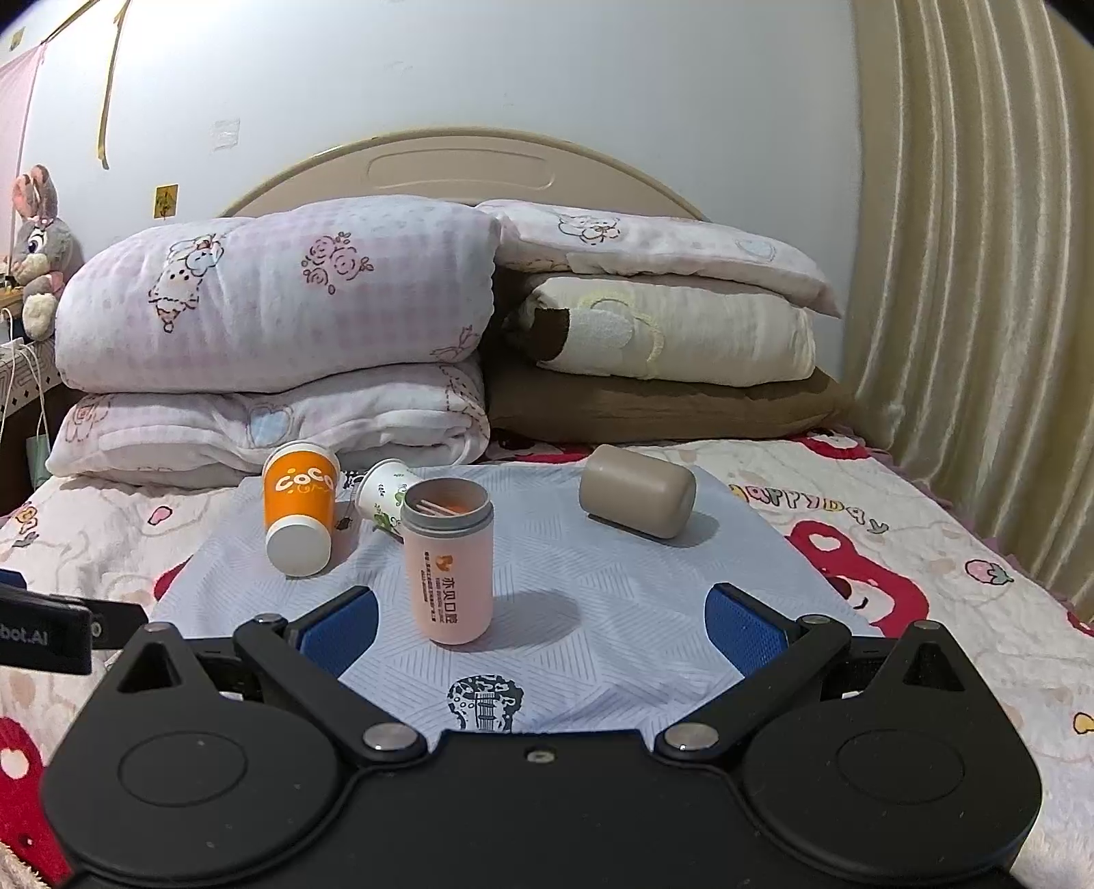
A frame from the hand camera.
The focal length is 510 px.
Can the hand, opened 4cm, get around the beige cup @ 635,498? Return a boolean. False
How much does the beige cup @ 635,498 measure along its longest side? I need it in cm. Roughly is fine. Roughly 12cm
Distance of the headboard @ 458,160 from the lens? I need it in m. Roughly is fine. Roughly 0.91m
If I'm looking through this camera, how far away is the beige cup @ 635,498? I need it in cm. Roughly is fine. Roughly 48cm
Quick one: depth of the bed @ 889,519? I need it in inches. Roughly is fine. Roughly 24in
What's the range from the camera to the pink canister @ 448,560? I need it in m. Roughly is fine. Roughly 0.31m
